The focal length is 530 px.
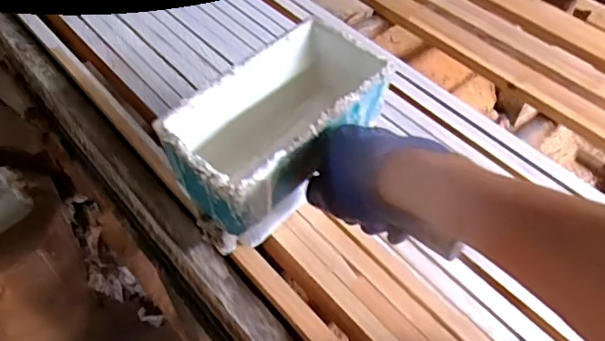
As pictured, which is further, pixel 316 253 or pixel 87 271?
pixel 87 271

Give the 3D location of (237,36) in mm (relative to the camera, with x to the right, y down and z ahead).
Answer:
(-90, -187, 735)

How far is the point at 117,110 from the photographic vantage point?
25.46 inches

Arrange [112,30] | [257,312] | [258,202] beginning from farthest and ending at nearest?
[112,30] → [257,312] → [258,202]

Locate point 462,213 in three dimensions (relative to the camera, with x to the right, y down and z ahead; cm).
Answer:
(9.2, 2.5, 30.4)

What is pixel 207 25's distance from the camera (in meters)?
0.752

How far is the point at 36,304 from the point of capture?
1.136m

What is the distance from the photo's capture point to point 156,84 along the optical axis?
0.671 m

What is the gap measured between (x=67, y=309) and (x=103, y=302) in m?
0.113

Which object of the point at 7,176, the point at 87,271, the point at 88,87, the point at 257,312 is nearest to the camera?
the point at 257,312

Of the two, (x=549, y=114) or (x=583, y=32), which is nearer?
(x=549, y=114)

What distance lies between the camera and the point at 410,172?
13.02 inches

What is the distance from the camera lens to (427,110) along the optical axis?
0.647 m

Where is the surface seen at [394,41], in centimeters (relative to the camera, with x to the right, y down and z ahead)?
(20.7, -28.8, 118.3)

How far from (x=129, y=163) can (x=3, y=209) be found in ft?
2.138

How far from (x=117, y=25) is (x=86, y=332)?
859mm

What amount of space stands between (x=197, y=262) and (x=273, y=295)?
0.298 feet

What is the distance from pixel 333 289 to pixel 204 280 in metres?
0.127

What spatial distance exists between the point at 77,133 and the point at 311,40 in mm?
338

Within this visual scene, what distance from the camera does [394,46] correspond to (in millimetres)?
1189

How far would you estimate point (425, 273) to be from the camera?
50.1 centimetres

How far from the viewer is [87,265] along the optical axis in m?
1.258

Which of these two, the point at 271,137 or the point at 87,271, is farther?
the point at 87,271
